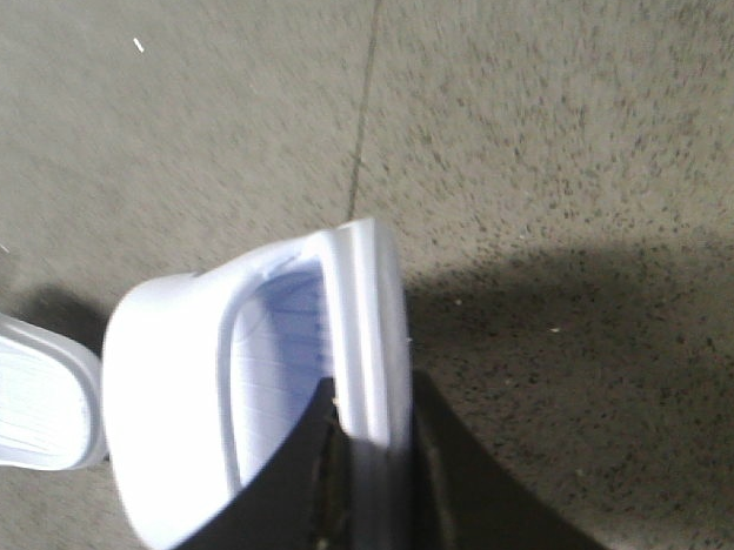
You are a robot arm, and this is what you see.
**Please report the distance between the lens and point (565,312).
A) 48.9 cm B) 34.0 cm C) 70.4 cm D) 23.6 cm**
D

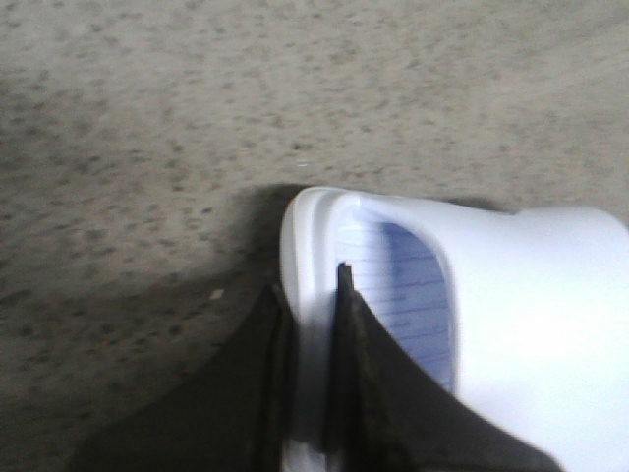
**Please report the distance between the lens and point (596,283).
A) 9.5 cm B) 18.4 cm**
B

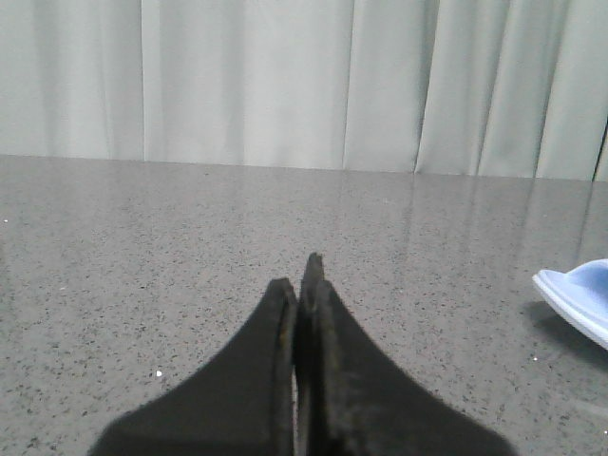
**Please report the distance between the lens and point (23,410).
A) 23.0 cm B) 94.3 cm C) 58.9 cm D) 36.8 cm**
A

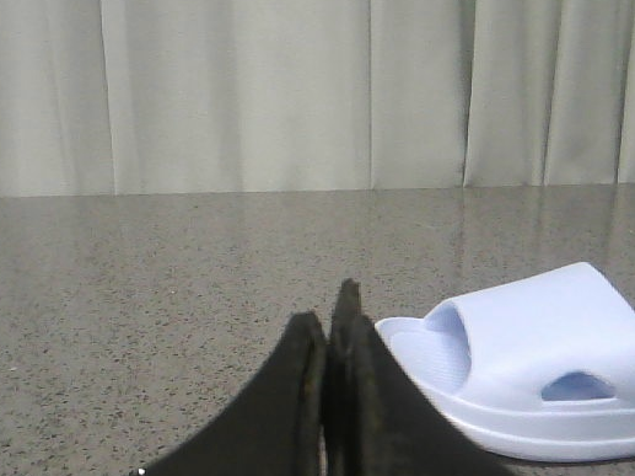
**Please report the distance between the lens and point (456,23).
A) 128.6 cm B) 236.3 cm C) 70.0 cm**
C

